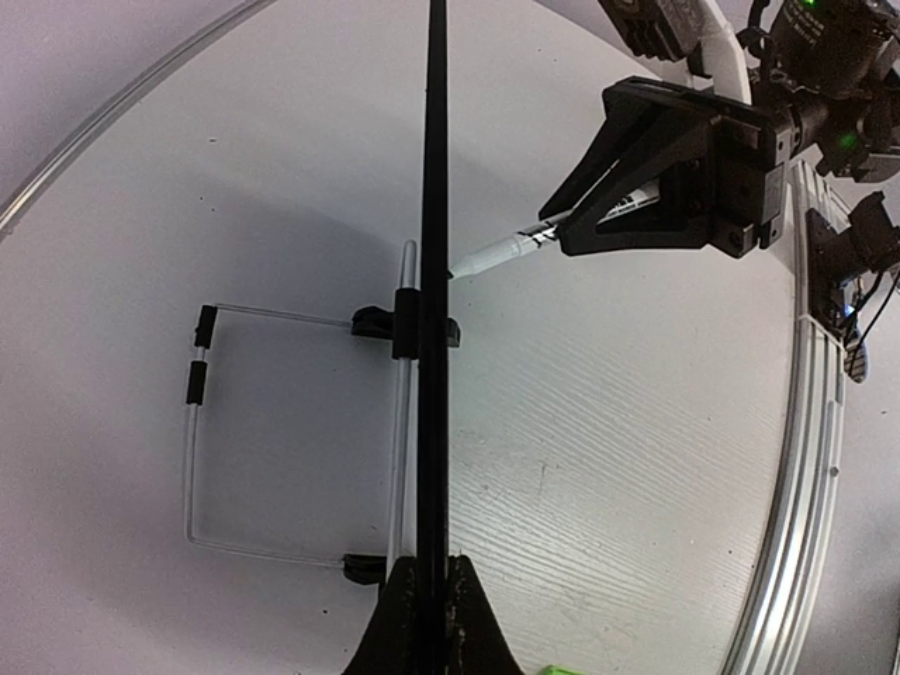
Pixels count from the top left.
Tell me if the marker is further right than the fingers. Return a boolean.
True
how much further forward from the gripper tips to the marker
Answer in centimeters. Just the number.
12.3
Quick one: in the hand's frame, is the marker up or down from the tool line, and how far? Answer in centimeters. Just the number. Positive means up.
4.0
